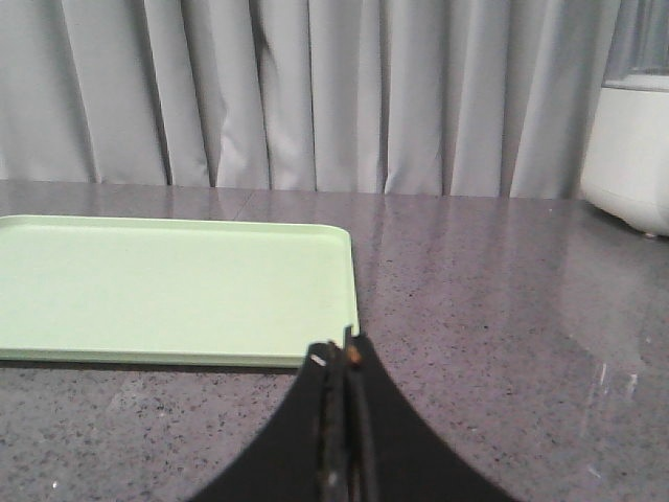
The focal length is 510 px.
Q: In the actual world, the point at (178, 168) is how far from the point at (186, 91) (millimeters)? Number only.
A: 111
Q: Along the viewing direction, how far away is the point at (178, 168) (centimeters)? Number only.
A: 75.8
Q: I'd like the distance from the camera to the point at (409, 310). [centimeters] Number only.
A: 40.1
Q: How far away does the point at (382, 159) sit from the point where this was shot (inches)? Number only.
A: 29.3
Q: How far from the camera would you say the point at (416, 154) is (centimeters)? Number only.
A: 73.6
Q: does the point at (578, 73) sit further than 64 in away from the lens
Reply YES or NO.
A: NO
